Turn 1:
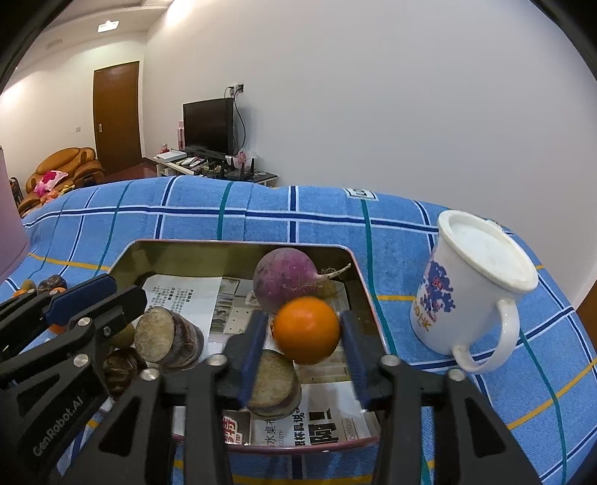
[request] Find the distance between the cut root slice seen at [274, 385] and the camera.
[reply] Looks like 9.8 cm.
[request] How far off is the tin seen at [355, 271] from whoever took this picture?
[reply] I'd estimate 16.8 cm.
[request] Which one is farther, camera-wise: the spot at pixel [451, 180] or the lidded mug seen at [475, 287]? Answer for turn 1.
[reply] It would be the spot at pixel [451, 180].
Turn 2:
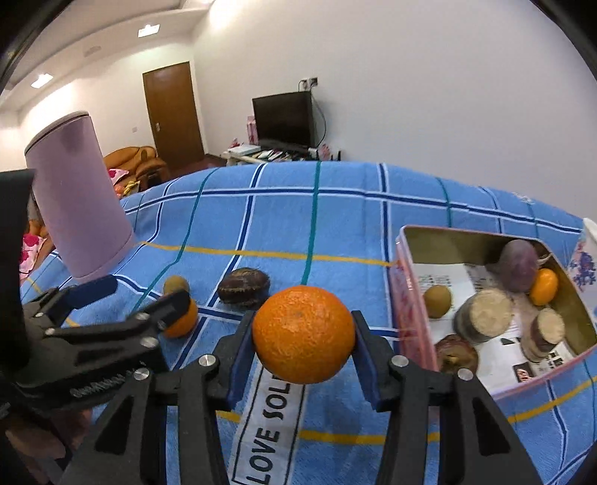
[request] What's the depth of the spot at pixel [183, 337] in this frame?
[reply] The camera is 15.8 cm from the spot at pixel [183, 337].
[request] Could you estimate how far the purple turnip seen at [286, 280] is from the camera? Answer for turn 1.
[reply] Around 15.6 cm.
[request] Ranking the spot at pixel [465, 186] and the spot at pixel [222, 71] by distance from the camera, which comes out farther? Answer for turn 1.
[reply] The spot at pixel [222, 71] is the farther one.
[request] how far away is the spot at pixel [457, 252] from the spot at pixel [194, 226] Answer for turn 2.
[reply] It comes to 29.7 cm.
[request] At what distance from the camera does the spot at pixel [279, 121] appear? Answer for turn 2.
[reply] 169.6 cm or so.
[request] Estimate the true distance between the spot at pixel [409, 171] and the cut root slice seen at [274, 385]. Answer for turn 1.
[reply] My estimate is 108.1 cm.
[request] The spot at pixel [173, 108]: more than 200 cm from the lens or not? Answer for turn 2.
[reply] Yes
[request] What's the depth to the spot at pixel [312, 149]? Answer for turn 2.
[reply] Its depth is about 148.5 cm.
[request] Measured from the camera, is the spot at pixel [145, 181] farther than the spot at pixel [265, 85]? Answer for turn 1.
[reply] No
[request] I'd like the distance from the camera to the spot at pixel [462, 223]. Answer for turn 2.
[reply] About 20.9 cm from the camera.
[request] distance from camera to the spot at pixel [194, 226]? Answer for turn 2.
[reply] The depth is 26.7 cm.
